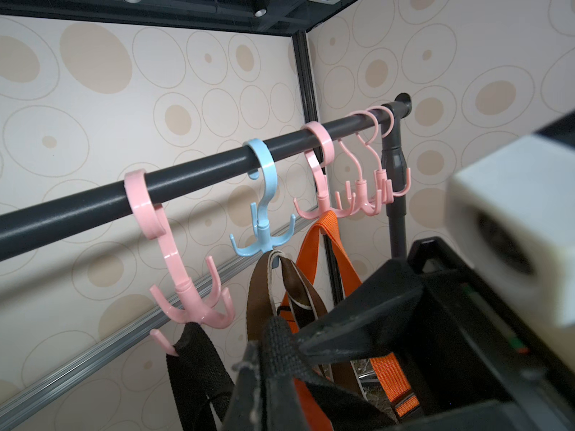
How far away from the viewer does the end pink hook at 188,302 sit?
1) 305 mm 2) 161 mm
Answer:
2) 161 mm
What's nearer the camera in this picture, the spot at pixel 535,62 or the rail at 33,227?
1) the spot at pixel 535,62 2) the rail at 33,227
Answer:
2) the rail at 33,227
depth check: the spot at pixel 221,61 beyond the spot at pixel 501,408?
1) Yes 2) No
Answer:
1) Yes
